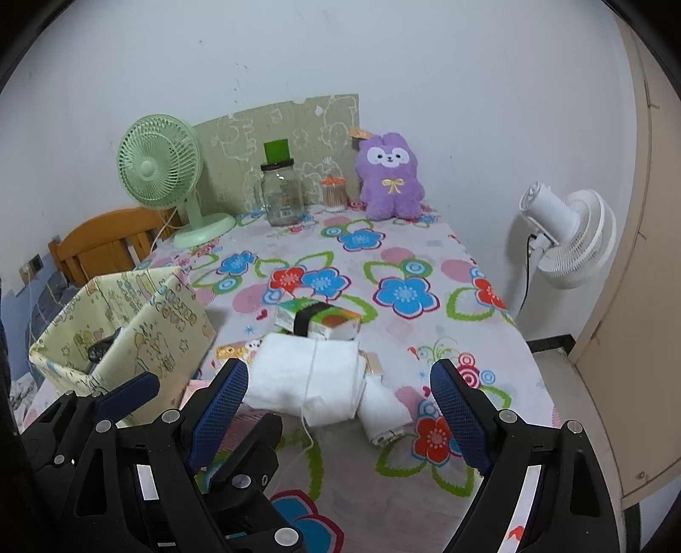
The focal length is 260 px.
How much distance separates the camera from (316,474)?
15.7cm

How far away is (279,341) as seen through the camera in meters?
0.215

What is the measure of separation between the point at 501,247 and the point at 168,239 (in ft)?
3.241

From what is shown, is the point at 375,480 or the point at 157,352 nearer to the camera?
the point at 375,480

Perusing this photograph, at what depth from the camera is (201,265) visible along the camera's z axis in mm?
449

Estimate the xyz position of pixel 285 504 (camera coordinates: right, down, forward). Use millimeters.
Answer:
(-37, 151, 138)

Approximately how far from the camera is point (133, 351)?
0.156m

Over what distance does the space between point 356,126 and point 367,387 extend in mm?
586

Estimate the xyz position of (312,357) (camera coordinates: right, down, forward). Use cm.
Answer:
(-2.0, 5.1, 19.8)

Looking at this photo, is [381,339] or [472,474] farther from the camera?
[381,339]

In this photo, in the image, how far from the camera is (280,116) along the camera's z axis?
20.82 inches

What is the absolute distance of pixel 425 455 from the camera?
16.0 centimetres

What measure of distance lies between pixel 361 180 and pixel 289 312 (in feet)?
1.327

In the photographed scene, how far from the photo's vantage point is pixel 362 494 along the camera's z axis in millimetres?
142

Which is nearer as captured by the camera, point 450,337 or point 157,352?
point 157,352

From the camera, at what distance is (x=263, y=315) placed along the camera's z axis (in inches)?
12.29

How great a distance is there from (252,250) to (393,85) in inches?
19.84

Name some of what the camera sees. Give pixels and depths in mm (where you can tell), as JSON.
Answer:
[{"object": "purple plush", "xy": [392, 179], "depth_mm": 492}, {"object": "glass jar", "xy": [282, 196]}, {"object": "folded white cloth", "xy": [315, 374], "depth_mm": 181}, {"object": "flowered tablecloth", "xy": [425, 255], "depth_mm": 393}, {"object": "loose white thread", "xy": [303, 422]}, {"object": "black band", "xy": [304, 320]}]
